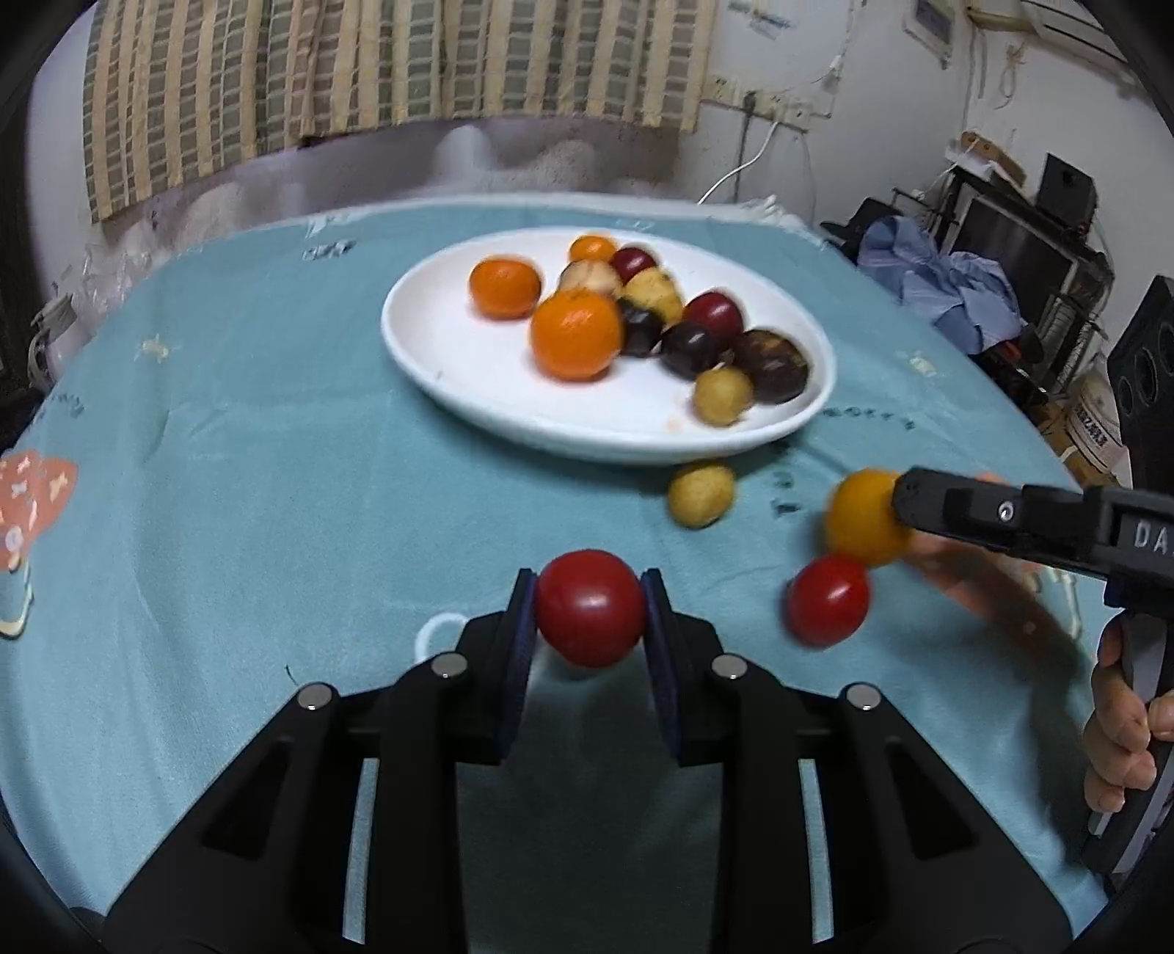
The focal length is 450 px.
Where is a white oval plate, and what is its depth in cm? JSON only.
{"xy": [475, 362], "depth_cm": 22.7}
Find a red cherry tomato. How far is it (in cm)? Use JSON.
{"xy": [829, 594], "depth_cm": 12.9}
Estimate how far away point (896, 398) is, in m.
0.258
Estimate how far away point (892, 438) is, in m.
0.230
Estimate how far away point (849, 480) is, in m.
0.146
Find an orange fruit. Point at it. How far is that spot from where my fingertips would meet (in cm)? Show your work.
Where the fingertips would meet: pixel (585, 583), depth ≈ 13.1 cm
Orange fruit: pixel (577, 332), depth ≈ 20.1 cm
Forward = object depth - fingertip depth = 20.1 - 13.1 = 7.0 cm
Right of the fingertips ≈ -0.4 cm
Down from the fingertips ≈ -9.6 cm
Distance = √(forward² + right² + down²) = √(7.0² + (-0.4)² + (-9.6)²) = 11.9 cm
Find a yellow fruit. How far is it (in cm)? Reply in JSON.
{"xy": [862, 528], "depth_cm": 13.4}
